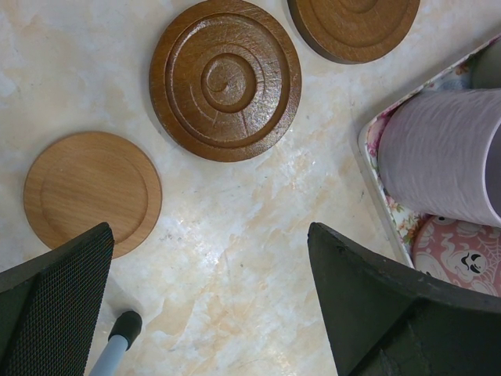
Along where the gripper points, the separation between its tips and the floral tray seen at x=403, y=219 is nine centimetres.
The side of the gripper that the floral tray is on is the right.
